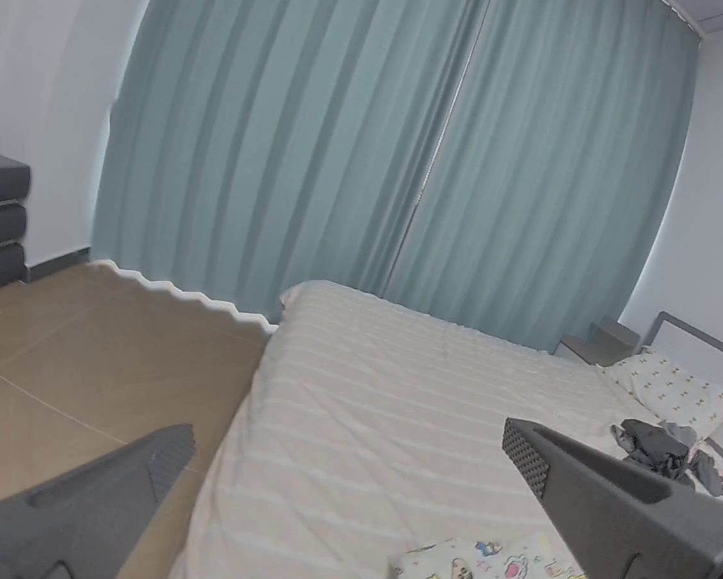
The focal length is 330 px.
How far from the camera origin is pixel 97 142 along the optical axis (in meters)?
1.307

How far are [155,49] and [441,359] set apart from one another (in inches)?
77.00

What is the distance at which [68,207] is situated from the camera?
127.9 cm

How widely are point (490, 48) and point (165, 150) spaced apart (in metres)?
1.752

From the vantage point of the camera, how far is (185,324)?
4.939 feet

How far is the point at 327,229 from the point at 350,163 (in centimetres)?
34.9

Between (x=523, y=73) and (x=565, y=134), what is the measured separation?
1.334 feet

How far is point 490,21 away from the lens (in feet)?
4.320

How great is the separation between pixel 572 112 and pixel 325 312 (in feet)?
5.610

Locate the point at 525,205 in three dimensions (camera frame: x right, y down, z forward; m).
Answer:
(0.897, -0.447, 1.657)

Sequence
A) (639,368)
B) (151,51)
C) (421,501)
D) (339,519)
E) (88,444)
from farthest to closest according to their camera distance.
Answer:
1. (639,368)
2. (151,51)
3. (88,444)
4. (421,501)
5. (339,519)

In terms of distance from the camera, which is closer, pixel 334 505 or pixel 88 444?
pixel 334 505

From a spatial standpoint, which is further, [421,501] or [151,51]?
[151,51]

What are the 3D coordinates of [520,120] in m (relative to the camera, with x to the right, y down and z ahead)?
(0.844, -0.867, 1.507)

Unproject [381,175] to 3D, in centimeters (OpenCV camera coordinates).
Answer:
(10.3, -56.2, 156.9)

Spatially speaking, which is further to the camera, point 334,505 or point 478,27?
point 478,27

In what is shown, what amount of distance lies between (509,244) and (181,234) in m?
1.786

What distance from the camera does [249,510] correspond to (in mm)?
406

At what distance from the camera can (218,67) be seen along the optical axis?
132.8 centimetres

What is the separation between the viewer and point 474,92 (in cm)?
144.6

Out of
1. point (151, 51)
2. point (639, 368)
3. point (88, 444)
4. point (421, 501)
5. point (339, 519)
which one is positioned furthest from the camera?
point (639, 368)

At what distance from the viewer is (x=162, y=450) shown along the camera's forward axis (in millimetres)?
67

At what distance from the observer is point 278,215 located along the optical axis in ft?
5.306
